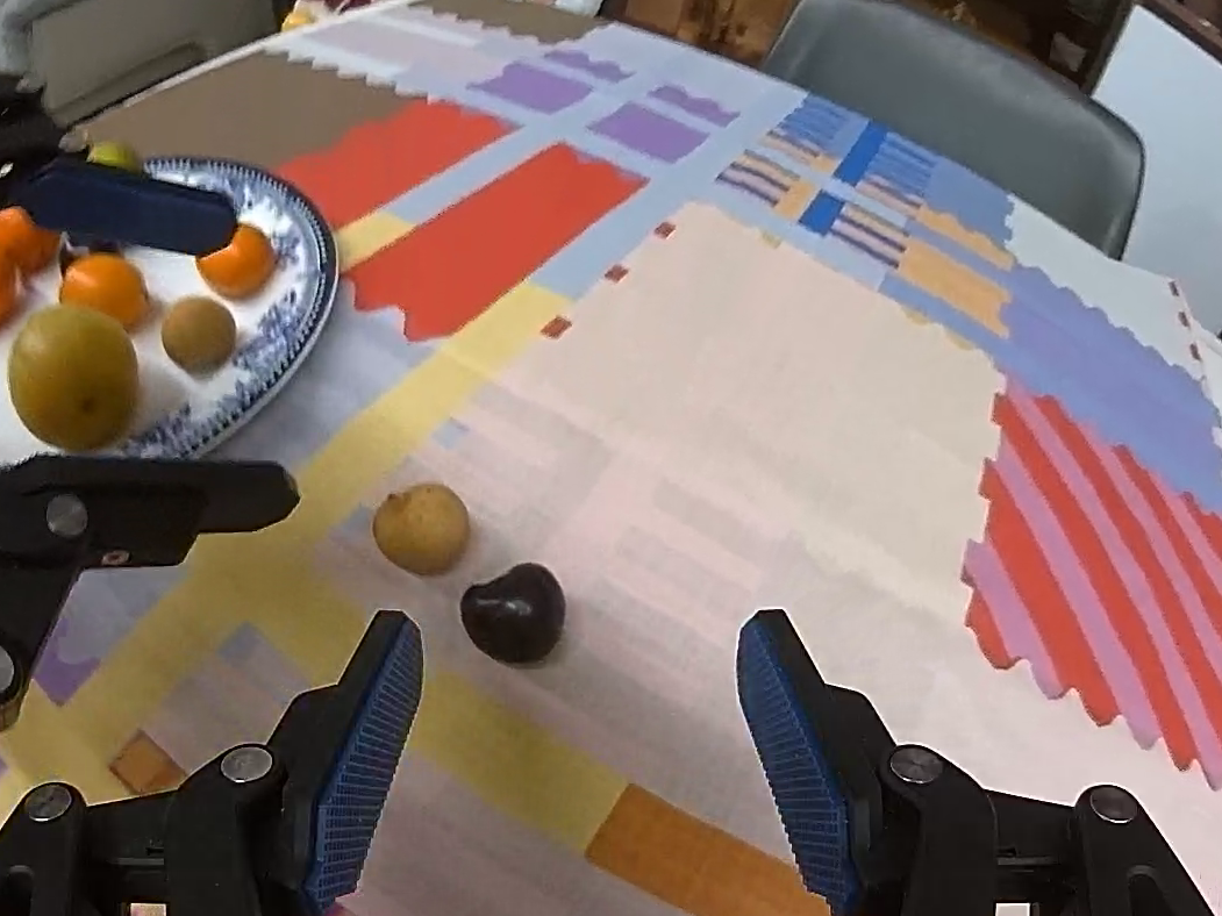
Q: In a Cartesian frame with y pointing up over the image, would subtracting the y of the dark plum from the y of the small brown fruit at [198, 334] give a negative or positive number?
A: Positive.
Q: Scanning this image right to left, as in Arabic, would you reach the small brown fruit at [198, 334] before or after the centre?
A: After.
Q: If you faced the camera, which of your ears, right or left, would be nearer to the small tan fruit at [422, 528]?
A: Right.
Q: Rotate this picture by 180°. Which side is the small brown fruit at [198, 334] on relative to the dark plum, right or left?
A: Right.
